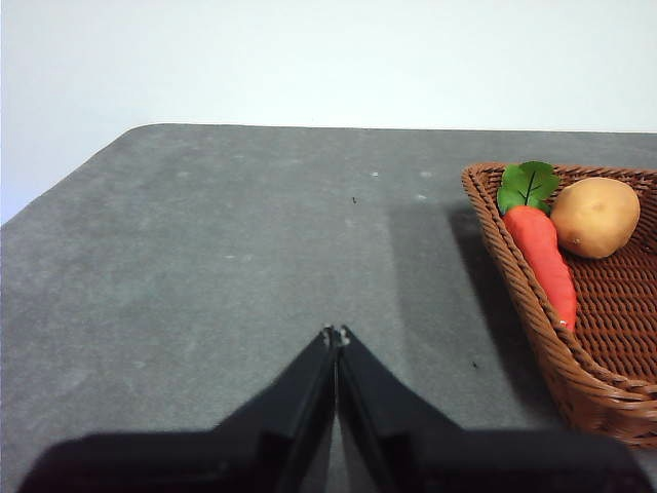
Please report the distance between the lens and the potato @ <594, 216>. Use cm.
36.0
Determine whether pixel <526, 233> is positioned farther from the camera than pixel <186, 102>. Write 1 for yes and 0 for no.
0
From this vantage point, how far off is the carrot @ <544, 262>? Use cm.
33.4
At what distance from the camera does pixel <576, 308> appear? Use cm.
30.5
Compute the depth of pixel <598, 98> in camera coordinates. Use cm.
71.9
